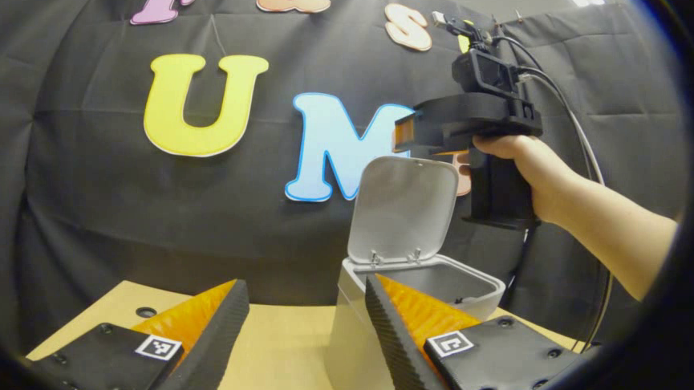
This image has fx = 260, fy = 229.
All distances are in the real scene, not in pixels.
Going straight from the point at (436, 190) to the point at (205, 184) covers 562 mm.
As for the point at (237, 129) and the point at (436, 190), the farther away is the point at (237, 129).
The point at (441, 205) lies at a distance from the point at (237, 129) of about 547 mm.
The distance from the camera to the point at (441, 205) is 510 mm.
